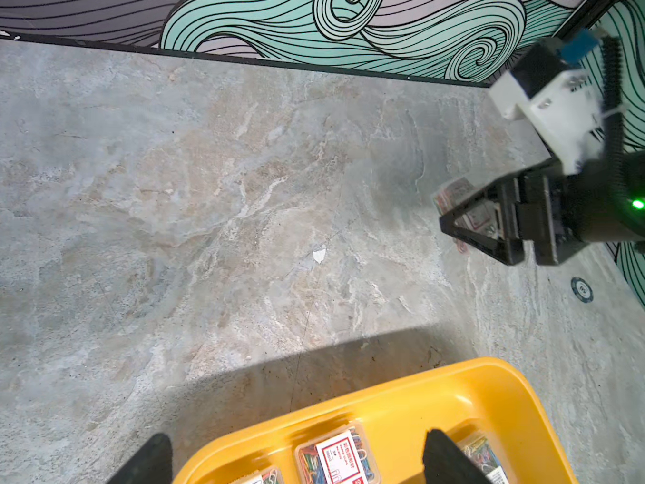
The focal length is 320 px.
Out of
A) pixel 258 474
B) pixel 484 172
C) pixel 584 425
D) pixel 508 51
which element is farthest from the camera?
pixel 508 51

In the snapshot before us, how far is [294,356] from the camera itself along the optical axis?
329mm

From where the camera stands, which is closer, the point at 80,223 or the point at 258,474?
the point at 258,474

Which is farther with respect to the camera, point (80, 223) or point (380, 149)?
point (380, 149)

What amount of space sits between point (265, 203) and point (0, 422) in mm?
305

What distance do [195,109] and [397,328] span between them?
0.370 m

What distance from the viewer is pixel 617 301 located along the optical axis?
1.865 ft

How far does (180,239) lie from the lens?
33.8 centimetres

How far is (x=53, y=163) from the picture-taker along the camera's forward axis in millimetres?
323

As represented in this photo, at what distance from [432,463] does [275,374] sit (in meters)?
0.249

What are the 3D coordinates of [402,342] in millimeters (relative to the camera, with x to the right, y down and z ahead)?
(93, 113, 383)

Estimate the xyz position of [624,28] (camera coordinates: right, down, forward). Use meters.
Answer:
(0.536, -0.355, 0.640)

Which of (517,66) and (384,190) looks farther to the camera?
(384,190)

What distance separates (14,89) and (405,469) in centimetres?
57.0

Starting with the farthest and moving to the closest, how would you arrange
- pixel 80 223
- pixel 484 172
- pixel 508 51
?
1. pixel 508 51
2. pixel 484 172
3. pixel 80 223

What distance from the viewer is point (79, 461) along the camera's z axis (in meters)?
0.229

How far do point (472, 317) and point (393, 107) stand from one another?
0.350 m

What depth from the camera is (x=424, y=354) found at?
0.387 metres

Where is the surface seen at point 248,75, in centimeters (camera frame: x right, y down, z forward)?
(-11.3, -23.2, 48.6)

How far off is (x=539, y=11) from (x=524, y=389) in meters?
0.695

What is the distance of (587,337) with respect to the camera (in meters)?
0.502

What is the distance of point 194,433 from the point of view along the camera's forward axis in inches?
10.46

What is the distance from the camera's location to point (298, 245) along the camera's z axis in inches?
15.26
